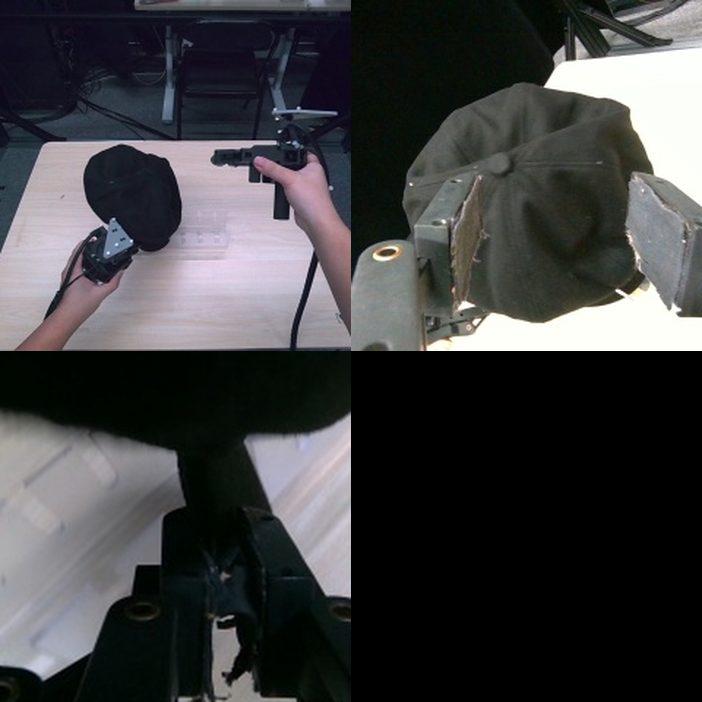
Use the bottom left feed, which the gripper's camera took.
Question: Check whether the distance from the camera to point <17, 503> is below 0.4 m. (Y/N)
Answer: Y.

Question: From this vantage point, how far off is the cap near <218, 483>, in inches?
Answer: Roughly 4.5 in.

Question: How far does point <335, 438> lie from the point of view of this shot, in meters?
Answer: Roughly 0.252 m.

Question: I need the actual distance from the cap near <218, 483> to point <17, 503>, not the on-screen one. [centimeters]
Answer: Roughly 11.4 cm.

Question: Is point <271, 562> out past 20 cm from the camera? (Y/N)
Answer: N.

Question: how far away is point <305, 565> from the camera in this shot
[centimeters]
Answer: Roughly 8.2 cm.

